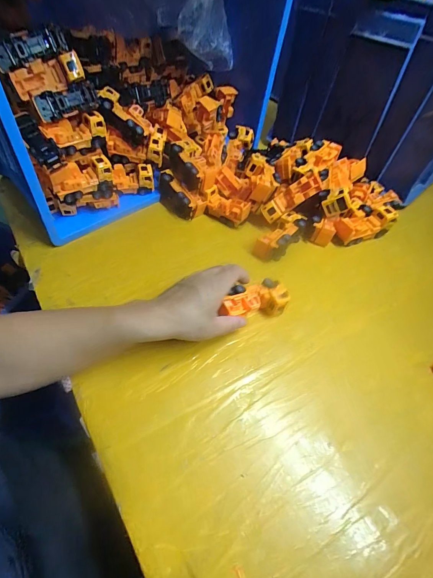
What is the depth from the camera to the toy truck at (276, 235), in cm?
51.4
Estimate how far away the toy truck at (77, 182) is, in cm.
48.8
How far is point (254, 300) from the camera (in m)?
0.409
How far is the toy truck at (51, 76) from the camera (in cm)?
43.1
